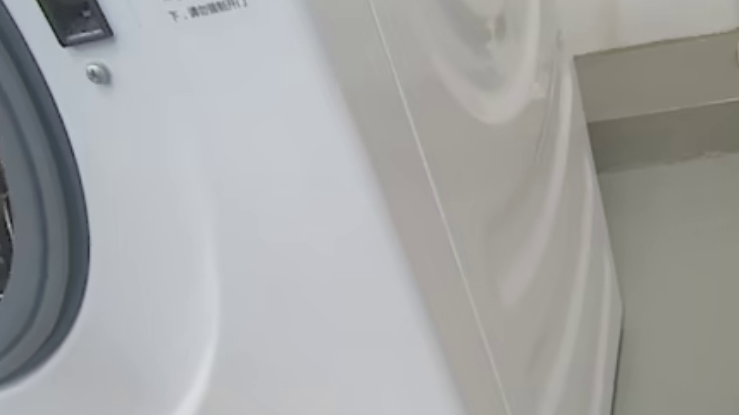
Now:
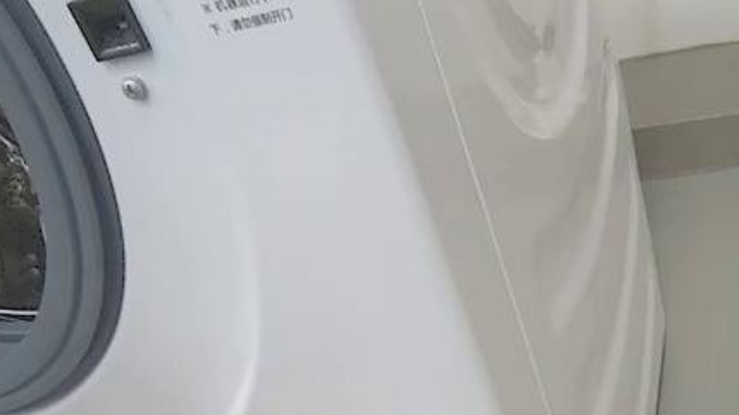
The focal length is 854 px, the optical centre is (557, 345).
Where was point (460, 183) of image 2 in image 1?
[410, 165]
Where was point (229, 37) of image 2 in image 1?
[187, 23]
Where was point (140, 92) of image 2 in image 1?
[103, 76]
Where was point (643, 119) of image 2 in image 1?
[599, 113]
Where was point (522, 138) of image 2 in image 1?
[472, 123]
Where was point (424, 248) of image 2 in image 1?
[375, 226]
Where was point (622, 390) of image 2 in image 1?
[577, 370]
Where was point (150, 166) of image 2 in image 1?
[113, 148]
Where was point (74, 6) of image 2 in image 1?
out of view
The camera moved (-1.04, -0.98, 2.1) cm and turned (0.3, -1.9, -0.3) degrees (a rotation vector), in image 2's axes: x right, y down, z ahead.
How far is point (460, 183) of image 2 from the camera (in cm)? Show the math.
Match in image 1: (410, 165)
Lens distortion: small
With the camera's turn undone = (410, 165) rotated by (-0.3, 1.9, 0.3) degrees = (440, 170)
Parallax in x = 440 − 460 = -20 px
Pixels from centre = 440 − 557 = -117 px
Depth = (focal length × move right − pixels from centre × move ahead) ÷ parallax = (854 × (-1.04) − (-117) × 2.1) ÷ (-20) = (-888.16 − (-245.7)) ÷ (-20) = -642.46 ÷ (-20) = 32.1 cm
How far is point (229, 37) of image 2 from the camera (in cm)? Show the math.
Match in image 1: (187, 23)
Lens distortion: small
With the camera's turn undone = (187, 23) rotated by (-0.3, 1.9, 0.3) degrees = (222, 31)
Parallax in x = 222 − 229 = -7 px, too small to triangulate
Depth by eye ≈ 26.3 cm
